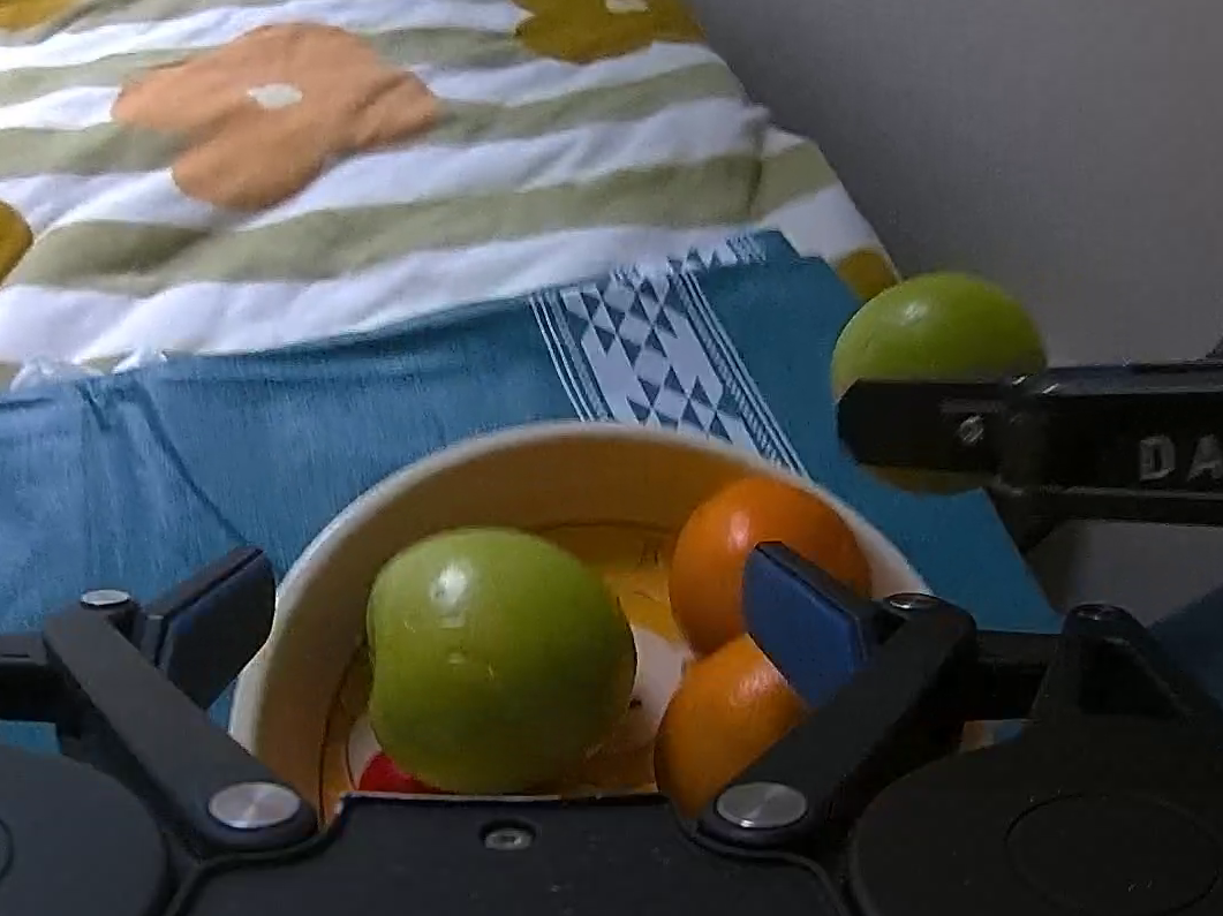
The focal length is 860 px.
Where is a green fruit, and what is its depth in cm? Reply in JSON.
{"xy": [497, 657], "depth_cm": 16.3}
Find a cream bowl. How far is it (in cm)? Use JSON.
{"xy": [339, 569], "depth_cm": 21.7}
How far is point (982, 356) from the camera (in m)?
0.17
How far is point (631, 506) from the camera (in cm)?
26.2
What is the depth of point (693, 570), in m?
0.22
